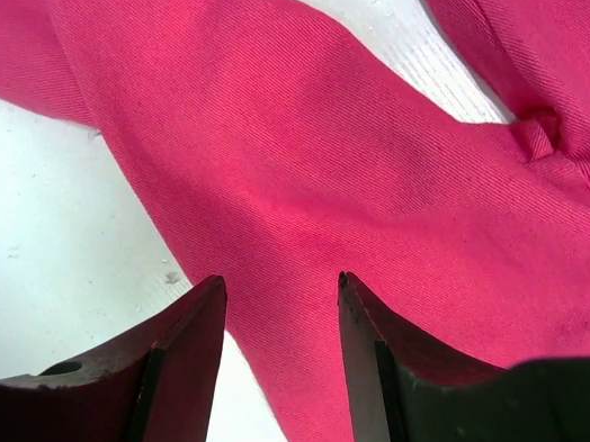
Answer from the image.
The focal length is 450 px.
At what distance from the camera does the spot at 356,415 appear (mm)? 113 mm
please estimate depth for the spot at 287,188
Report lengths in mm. 227 mm
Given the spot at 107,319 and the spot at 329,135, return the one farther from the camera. The spot at 107,319
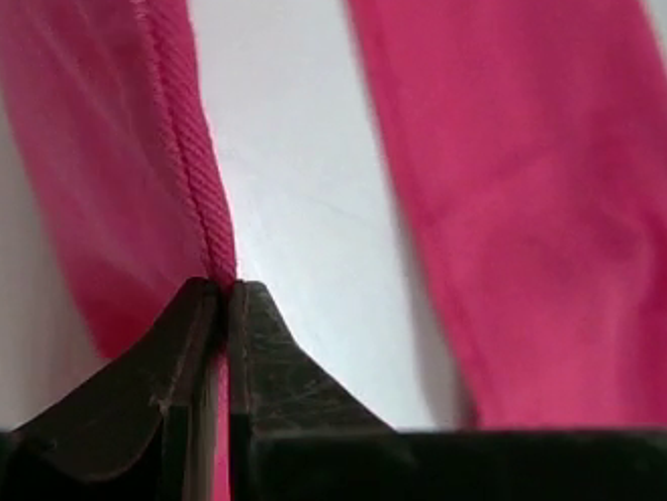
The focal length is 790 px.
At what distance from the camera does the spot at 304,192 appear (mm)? 377 mm
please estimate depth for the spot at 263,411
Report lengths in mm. 85 mm
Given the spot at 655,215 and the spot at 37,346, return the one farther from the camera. The spot at 655,215
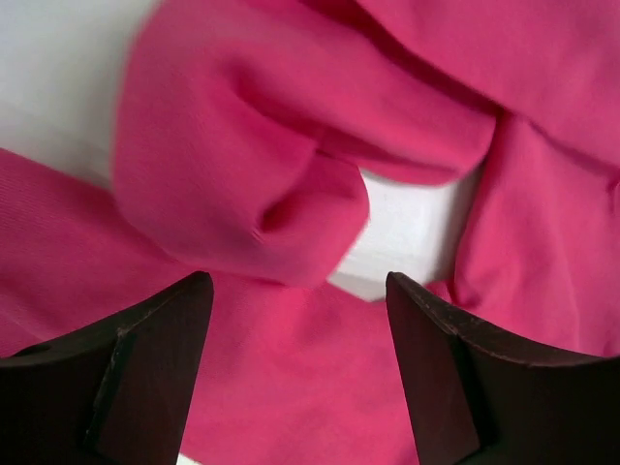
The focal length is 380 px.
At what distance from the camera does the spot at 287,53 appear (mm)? 178 mm
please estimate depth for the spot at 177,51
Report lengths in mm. 157 mm
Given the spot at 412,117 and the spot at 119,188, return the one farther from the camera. The spot at 412,117
